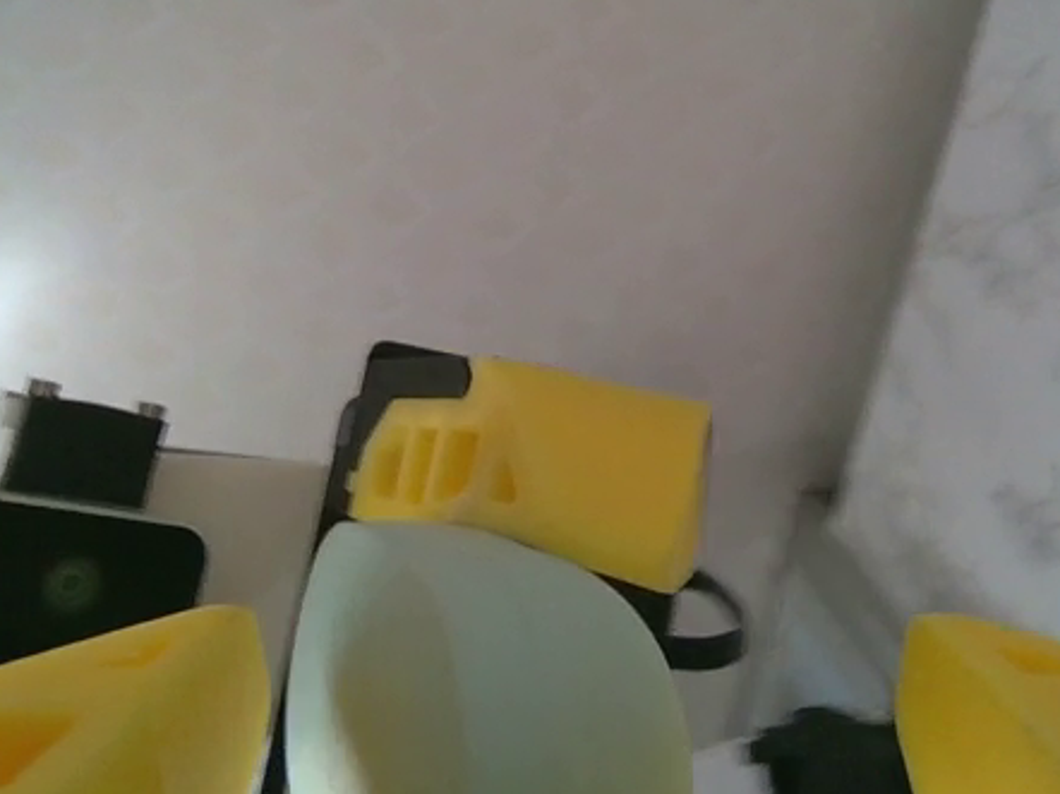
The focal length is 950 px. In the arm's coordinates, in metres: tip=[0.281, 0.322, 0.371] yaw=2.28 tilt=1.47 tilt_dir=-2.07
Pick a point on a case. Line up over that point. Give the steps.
Case: at (483, 694)
Going straight down, the gripper lands at: (582, 652)
Error right in the image ≈ 0.011 m (measured in the arm's xy plane; from this camera angle, the point appears left of the landing spot)
Error up in the image ≈ -0.009 m
Image right, in the arm's axes = (cos(yaw), sin(yaw)) = (cos(2.28), sin(2.28)) = (-0.651, 0.759)
Image up, in the arm's axes = (-sin(yaw), cos(yaw)) = (-0.759, -0.651)
Move = error right × image right + error up × image up = 0.011 × (-0.651, 0.759) + (-0.009) × (-0.759, -0.651) = (0.000, 0.014) m
New position = tip + move = (0.281, 0.322) + (0.000, 0.014) = (0.281, 0.336) m
Length of the move = √(0.000² + 0.014²) = 0.014 m
Already lined up (within 0.02 m)? 0.014 < 0.02, so yes
